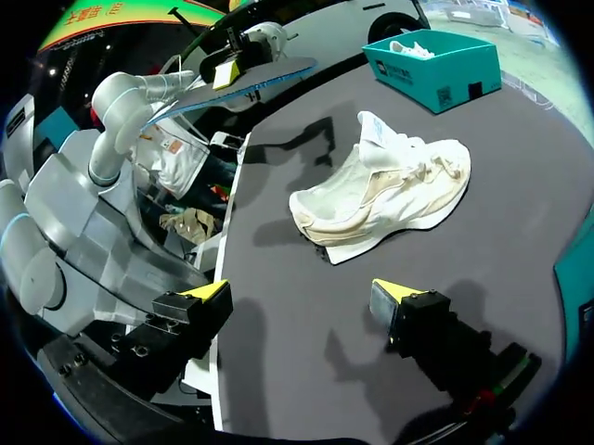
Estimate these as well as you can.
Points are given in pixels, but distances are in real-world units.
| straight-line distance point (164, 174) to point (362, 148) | 111 centimeters. |
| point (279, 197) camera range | 47 centimeters. |
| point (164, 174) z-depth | 91 centimeters. |
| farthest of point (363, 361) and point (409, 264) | Point (409, 264). |
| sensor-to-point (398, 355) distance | 17 centimeters. |
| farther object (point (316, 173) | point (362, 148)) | Point (316, 173). |
